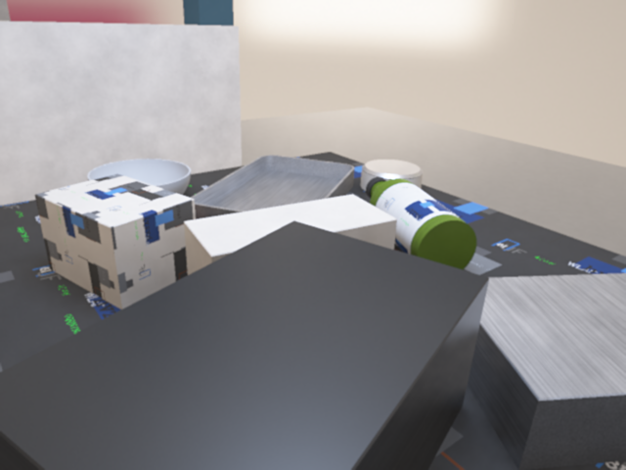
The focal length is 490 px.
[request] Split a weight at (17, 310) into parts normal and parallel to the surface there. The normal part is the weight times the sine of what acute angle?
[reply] 90°
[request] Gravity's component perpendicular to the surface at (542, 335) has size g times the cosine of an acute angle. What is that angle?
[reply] 0°
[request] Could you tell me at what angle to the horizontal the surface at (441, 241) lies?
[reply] 90°
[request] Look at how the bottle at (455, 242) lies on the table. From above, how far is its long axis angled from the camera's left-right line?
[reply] 75°
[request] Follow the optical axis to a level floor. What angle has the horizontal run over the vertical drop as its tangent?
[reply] 66°
